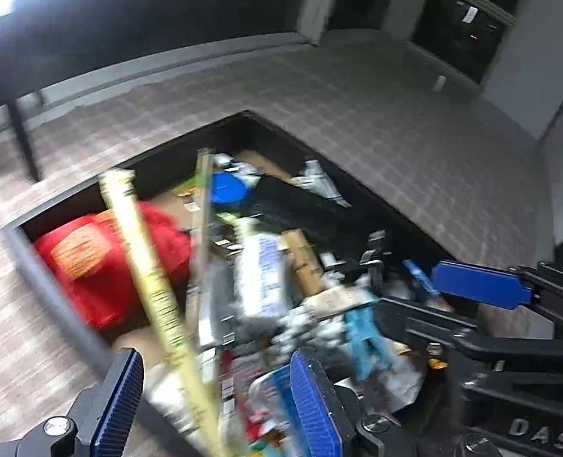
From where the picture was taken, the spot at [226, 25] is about 61.9 centimeters away.
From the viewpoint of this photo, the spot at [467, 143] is 71.1 centimeters away.
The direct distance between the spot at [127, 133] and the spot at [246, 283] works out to 27.5 centimeters.
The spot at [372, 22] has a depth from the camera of 107.9 centimeters.
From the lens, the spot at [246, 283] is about 25.0 centimeters away.
